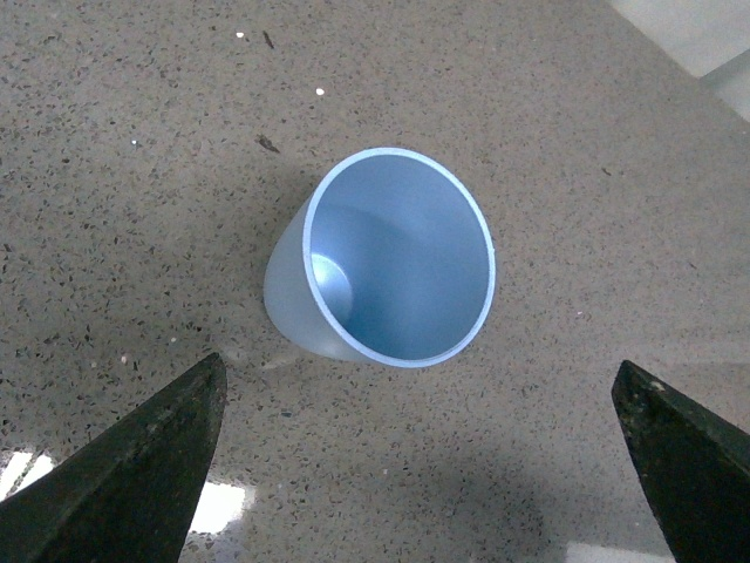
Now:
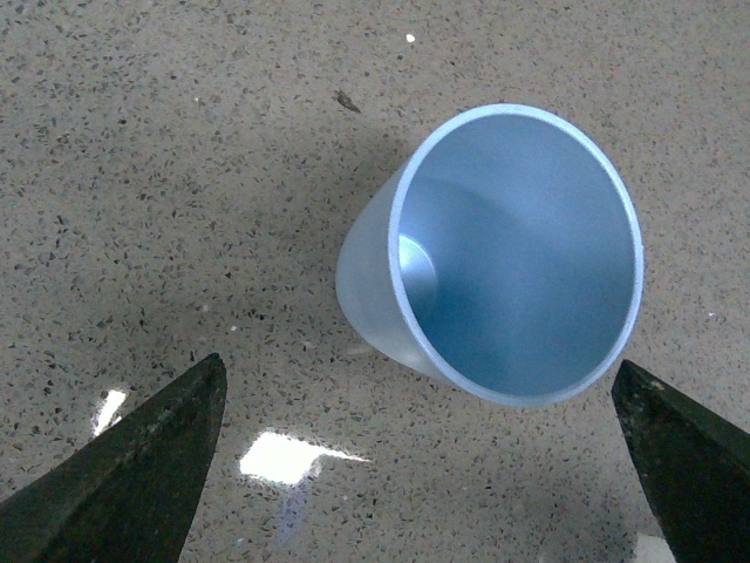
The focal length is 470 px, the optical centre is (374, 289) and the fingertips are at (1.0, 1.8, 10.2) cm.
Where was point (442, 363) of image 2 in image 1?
[356, 343]
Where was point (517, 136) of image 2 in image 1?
[398, 171]
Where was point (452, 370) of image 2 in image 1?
[364, 347]
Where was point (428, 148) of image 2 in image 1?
[328, 182]
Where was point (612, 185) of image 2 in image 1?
[469, 204]
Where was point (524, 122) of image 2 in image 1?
[402, 161]
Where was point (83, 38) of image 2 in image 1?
[27, 88]
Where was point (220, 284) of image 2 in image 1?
[160, 301]
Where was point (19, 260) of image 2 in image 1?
out of view
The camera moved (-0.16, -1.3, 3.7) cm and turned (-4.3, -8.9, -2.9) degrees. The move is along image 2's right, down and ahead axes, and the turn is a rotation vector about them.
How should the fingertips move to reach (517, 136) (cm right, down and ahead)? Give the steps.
Same point in image 1: (398, 171)
Lens distortion: small
Corrected for the turn = (398, 171) rotated by (4.3, 8.9, 2.9) degrees = (481, 133)
Shift in x = 481 - 517 = -36 px
Pixels from centre = 481 - 374 = 107 px
Depth = (focal length * move right - pixels from centre * move ahead) / shift = (470 * (-0.16) - 107 * 3.7) / (-36) = (-75.2 - 395.9) / (-36) = -471.1 / (-36) = 13.1 cm
Right of the camera = (x - centre x) * depth / focal length = (517 - 374) * 13.1 / 470 = 4.0 cm
Down from the camera = (y - centre y) * depth / focal length = (136 - 289) * 13.1 / 470 = -4.3 cm
From the fingertips = (right, down, depth) - fingertips = (4.0, -4.3, 13.1) - (1.0, 1.8, 10.2) = (3.0, -6.1, 2.9) cm
Would the fingertips close on that exact spot? no
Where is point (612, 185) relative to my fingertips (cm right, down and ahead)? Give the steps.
Same point in image 1: (469, 204)
Lens distortion: small
Corrected for the turn = (469, 204) rotated by (4.3, 8.9, 2.9) degrees = (556, 169)
Shift in x = 556 - 612 = -56 px
Pixels from centre = 556 - 374 = 182 px
Depth = (focal length * move right - pixels from centre * move ahead) / shift = (470 * (-0.16) - 182 * 3.7) / (-56) = (-75.2 - 673.4) / (-56) = -748.6 / (-56) = 13.4 cm
Right of the camera = (x - centre x) * depth / focal length = (612 - 374) * 13.4 / 470 = 6.8 cm
Down from the camera = (y - centre y) * depth / focal length = (185 - 289) * 13.4 / 470 = -3.0 cm
From the fingertips = (right, down, depth) - fingertips = (6.8, -3.0, 13.4) - (1.0, 1.8, 10.2) = (5.8, -4.8, 3.2) cm
Would the fingertips close on that exact spot? no
